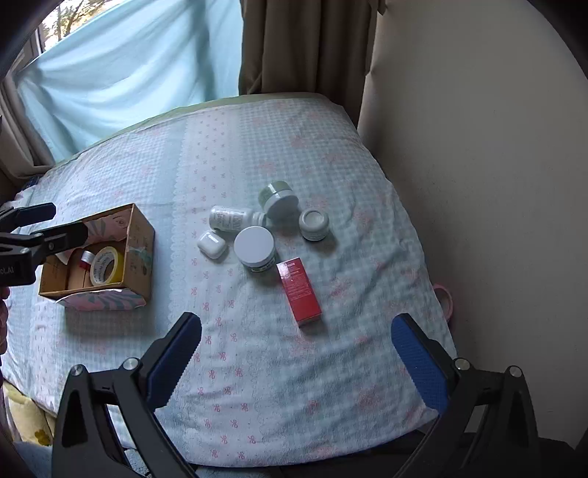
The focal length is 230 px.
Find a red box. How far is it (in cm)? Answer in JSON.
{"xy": [305, 306], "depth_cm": 33.7}
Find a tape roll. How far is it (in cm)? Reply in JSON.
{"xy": [107, 264], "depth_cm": 38.7}
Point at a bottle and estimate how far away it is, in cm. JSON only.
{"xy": [223, 218], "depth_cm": 40.3}
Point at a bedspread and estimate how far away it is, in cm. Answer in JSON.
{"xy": [266, 391], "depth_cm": 30.8}
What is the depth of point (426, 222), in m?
0.572
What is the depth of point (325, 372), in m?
0.322
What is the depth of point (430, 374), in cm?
6.7
